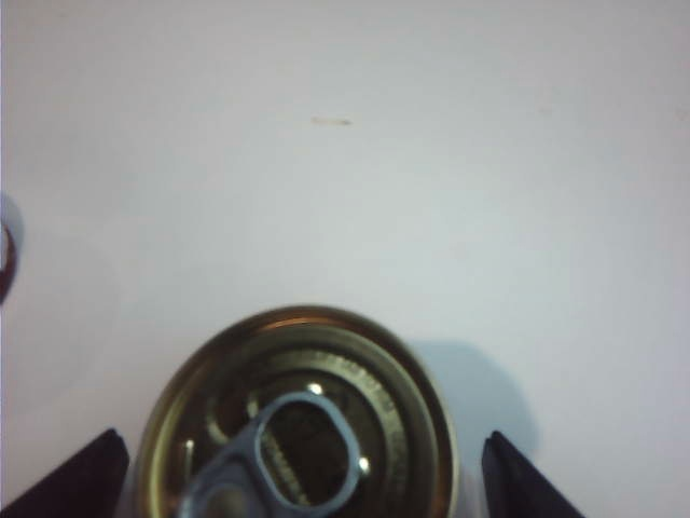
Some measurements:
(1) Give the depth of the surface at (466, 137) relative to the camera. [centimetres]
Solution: It's roughly 16.0 centimetres from the lens.
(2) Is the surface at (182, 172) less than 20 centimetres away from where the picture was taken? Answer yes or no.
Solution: yes
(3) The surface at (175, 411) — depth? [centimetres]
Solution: Roughly 9.0 centimetres.
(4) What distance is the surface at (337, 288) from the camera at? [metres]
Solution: Maybe 0.140 metres.
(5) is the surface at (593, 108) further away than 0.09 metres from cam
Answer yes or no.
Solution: yes
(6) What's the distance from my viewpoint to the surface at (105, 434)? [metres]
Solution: That's 0.091 metres.
